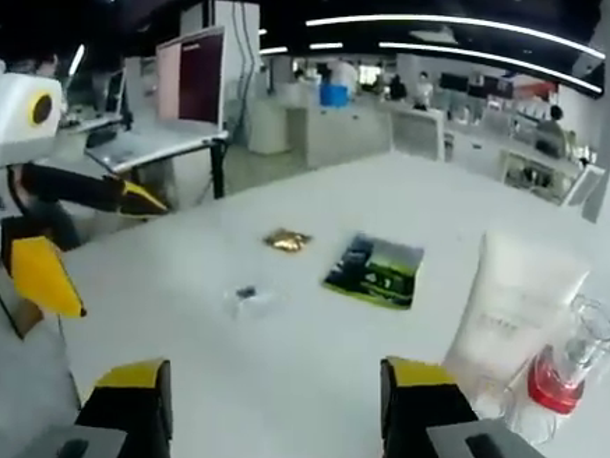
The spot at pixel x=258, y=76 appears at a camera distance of 378.4 cm.
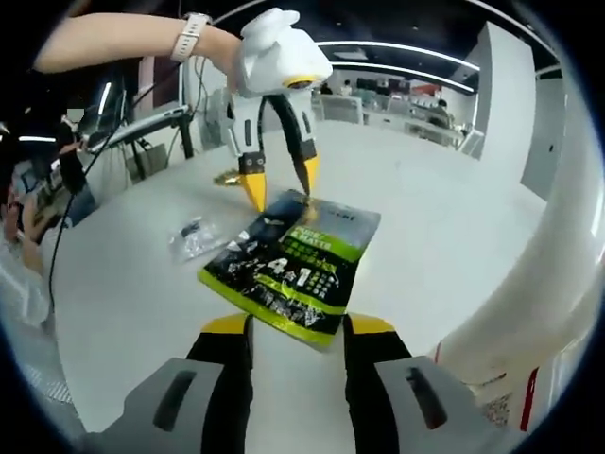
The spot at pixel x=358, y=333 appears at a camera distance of 8.0 cm.
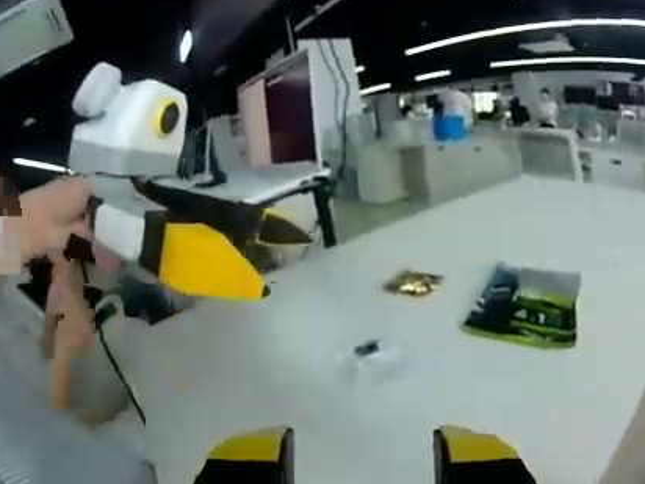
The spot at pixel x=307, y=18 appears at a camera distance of 371.5 cm.
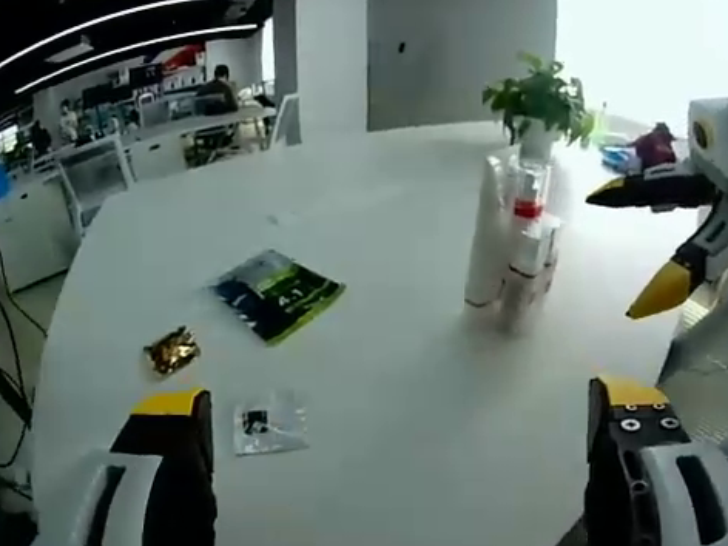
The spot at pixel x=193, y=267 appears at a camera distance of 45.6 cm.
